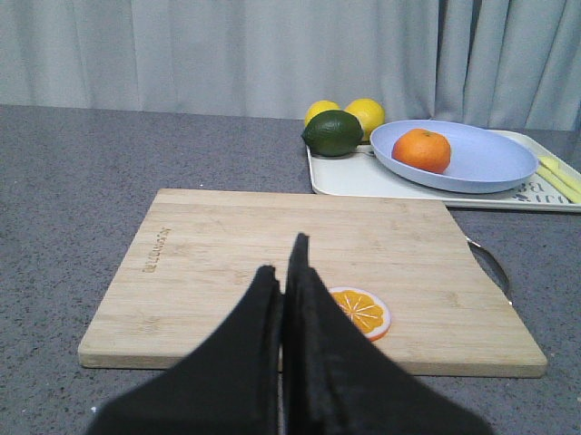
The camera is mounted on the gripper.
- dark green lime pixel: column 332, row 132
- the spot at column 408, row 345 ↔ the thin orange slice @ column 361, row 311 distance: 42 millimeters
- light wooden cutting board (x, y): column 228, row 253
